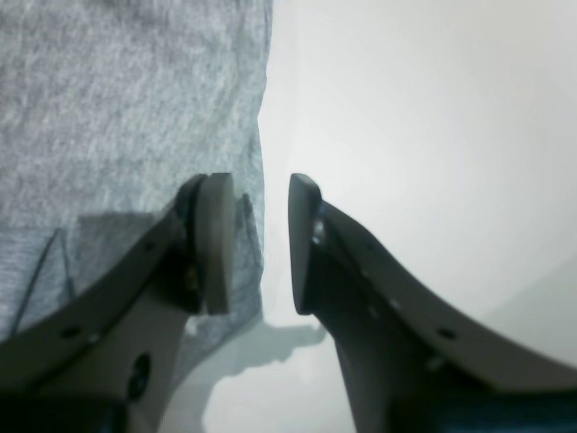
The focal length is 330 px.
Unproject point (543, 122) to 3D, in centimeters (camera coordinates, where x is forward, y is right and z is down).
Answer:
(24.1, 18.3, -6.7)

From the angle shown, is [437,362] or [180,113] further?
[180,113]

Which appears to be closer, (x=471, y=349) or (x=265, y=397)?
(x=471, y=349)

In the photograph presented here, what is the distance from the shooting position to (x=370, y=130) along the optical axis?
19.1 cm

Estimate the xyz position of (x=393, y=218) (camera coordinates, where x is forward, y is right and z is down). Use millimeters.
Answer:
(206, 65, 1)

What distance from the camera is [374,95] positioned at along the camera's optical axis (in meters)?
0.189

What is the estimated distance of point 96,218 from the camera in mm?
147

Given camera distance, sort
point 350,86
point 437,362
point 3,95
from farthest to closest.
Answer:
1. point 350,86
2. point 3,95
3. point 437,362

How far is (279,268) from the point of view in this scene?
18.5cm

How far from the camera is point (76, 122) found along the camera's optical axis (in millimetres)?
139

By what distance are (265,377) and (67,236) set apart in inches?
5.12

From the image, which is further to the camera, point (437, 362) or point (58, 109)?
point (58, 109)

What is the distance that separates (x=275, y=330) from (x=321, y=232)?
122 mm

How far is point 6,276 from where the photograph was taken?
0.448ft

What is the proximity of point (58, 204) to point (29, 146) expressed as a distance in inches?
1.04

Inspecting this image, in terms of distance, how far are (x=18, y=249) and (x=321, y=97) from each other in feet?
0.528

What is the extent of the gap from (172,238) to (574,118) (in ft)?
1.010

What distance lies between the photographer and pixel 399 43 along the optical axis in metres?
0.189

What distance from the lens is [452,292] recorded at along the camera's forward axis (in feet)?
0.765

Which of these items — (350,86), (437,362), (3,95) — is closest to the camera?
(437,362)

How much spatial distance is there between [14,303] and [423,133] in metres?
0.230

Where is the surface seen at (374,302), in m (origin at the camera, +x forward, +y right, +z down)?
(0.064, 0.017, 0.017)

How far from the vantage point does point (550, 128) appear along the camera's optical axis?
245 millimetres
